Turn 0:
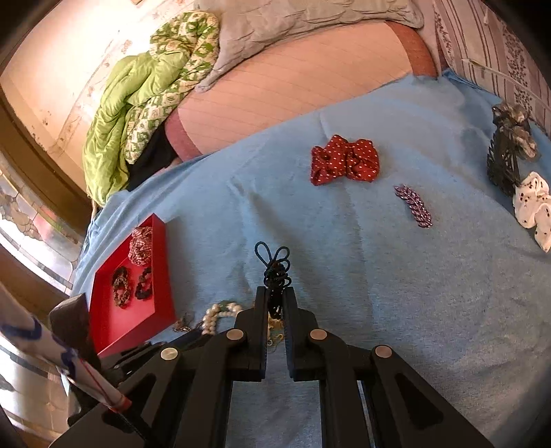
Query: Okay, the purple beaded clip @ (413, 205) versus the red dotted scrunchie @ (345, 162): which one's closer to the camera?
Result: purple beaded clip
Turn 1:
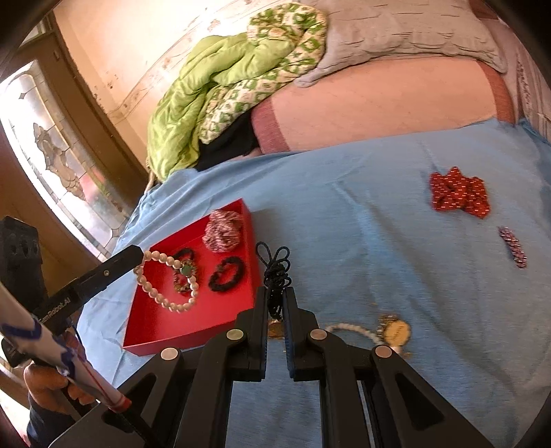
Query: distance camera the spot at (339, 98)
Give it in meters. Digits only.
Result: 0.412
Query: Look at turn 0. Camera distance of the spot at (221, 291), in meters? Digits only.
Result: 0.237
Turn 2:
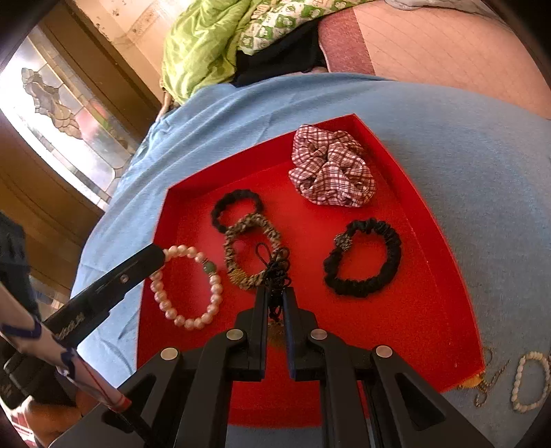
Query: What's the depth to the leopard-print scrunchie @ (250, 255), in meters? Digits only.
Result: 0.180
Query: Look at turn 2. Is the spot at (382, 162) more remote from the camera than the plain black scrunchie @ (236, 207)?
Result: No
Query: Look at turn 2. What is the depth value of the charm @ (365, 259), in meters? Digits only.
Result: 0.139
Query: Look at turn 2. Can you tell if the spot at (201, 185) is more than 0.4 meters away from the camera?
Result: No
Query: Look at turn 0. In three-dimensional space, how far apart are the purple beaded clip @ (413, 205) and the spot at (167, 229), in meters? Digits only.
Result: 0.410
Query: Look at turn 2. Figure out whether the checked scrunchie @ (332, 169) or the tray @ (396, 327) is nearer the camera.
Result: tray
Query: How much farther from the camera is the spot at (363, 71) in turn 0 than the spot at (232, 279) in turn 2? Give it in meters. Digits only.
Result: 0.190
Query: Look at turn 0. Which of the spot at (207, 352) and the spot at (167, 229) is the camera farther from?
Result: spot at (167, 229)
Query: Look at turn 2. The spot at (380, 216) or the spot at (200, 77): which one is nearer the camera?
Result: spot at (380, 216)
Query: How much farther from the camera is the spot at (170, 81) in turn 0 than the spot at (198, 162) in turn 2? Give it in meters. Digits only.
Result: 0.111
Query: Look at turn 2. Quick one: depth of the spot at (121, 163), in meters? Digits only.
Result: 0.746
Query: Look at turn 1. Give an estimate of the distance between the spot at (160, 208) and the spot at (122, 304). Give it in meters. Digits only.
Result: 0.327
